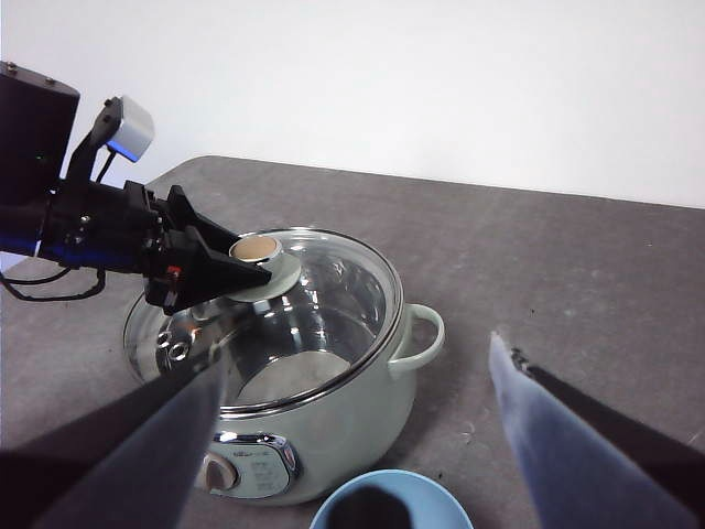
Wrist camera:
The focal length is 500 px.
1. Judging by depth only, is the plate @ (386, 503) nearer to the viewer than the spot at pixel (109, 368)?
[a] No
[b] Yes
[b]
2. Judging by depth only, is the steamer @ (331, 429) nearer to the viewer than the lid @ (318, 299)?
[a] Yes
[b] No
[a]
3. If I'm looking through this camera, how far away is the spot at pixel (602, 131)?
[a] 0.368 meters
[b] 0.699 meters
[b]
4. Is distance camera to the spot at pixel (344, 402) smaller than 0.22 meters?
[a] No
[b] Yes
[a]
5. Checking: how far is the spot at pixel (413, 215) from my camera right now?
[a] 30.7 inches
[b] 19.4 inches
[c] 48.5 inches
[a]
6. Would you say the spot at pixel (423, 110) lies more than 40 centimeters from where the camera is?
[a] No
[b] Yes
[b]
